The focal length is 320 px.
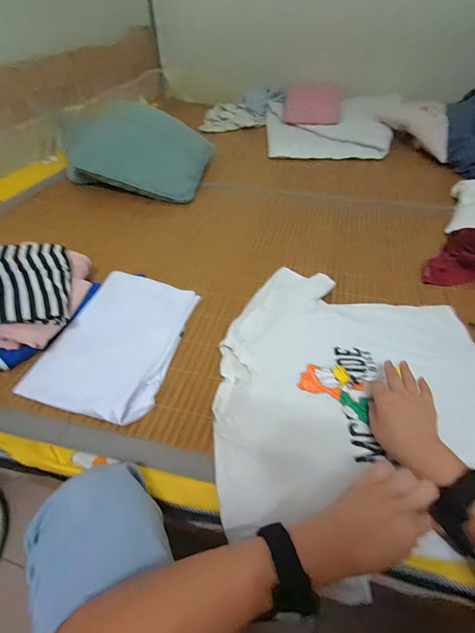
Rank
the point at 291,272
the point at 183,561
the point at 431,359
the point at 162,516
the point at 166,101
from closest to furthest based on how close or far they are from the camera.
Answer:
the point at 183,561 → the point at 162,516 → the point at 431,359 → the point at 291,272 → the point at 166,101

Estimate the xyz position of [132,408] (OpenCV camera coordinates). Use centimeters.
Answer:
(-15.5, 13.6, 47.1)

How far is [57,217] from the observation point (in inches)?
36.64

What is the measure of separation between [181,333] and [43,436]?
0.264m

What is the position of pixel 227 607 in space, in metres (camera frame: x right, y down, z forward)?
(-0.008, 0.235, 0.257)

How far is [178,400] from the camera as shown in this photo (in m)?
0.505

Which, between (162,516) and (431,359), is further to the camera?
(431,359)

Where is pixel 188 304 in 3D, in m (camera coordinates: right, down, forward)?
(-0.098, -0.025, 0.644)

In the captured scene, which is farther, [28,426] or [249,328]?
[249,328]

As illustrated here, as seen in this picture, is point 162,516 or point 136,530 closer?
point 136,530

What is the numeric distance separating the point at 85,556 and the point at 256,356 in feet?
1.147

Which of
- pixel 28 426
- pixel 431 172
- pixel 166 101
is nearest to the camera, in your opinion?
pixel 28 426

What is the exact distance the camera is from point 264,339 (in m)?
0.590

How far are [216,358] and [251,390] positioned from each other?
9.5 cm

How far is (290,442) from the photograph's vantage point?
45.7 centimetres

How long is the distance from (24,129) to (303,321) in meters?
1.102

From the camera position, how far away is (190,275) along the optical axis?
0.750m

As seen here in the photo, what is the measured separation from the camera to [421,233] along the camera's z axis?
2.730 ft

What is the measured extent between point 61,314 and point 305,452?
1.498 ft

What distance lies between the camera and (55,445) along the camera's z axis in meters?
0.455

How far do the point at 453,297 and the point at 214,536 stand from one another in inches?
24.85

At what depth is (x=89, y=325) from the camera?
59.4cm

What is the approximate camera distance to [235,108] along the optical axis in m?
1.469
